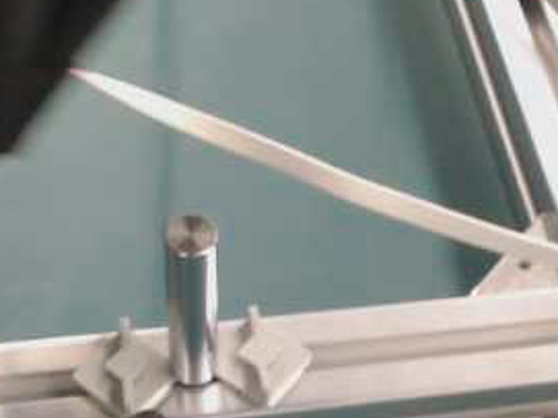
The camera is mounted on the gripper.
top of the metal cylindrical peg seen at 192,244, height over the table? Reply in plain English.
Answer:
The top of the metal cylindrical peg seen at 192,244 is 83 mm above the table.
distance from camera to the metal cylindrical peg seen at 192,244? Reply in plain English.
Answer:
The distance between the camera and the metal cylindrical peg seen at 192,244 comes out to 286 mm.
